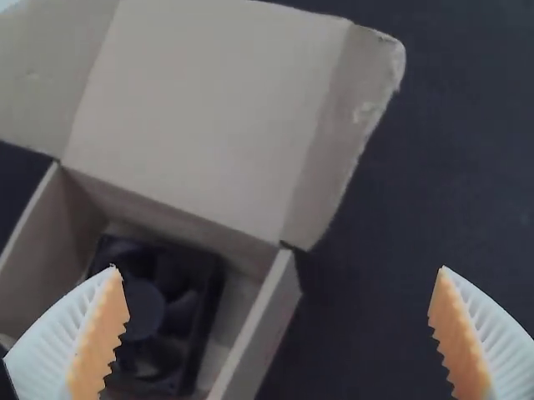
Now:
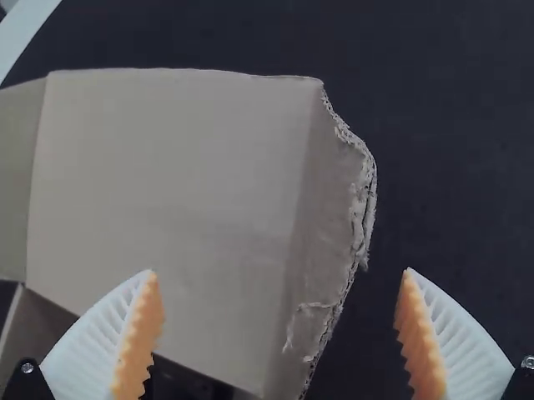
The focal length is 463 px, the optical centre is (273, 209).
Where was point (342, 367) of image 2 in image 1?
[319, 268]
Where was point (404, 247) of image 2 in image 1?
[375, 179]
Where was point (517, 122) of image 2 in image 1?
[478, 100]
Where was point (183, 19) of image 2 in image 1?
out of view
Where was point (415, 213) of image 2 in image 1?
[386, 155]
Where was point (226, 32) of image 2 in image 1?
out of view
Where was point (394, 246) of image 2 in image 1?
[367, 177]
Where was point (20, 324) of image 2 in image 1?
[42, 203]
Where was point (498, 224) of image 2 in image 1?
[454, 172]
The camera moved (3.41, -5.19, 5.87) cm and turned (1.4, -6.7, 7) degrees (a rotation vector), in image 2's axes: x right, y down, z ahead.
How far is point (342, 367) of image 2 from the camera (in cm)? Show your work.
In image 1: (319, 268)
Lens distortion: too large to triangulate
Estimated depth: about 26.0 cm
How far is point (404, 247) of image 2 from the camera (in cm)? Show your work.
In image 1: (375, 179)
Lens distortion: too large to triangulate
Estimated depth: about 28.4 cm
